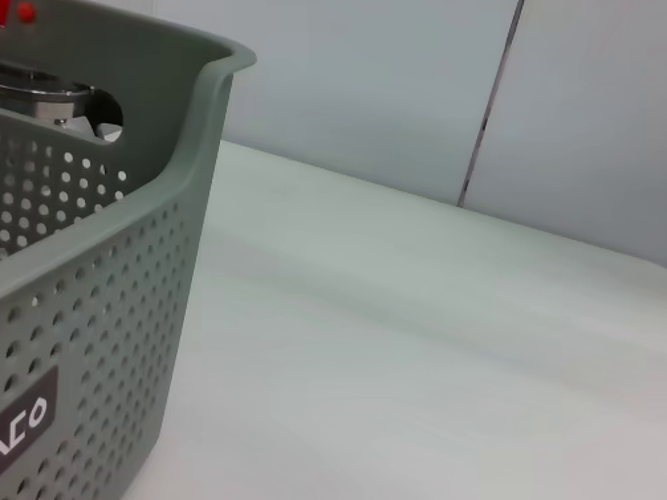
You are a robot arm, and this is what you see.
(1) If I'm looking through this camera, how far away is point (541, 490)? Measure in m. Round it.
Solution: 0.43 m or so.
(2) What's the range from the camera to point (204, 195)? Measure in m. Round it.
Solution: It's about 0.33 m away.
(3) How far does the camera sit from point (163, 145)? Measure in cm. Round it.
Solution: 37 cm, roughly.
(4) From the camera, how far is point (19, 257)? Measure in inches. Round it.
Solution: It's roughly 8 in from the lens.
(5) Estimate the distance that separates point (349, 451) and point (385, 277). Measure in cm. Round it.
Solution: They're about 23 cm apart.
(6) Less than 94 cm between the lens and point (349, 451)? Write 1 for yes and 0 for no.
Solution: 1
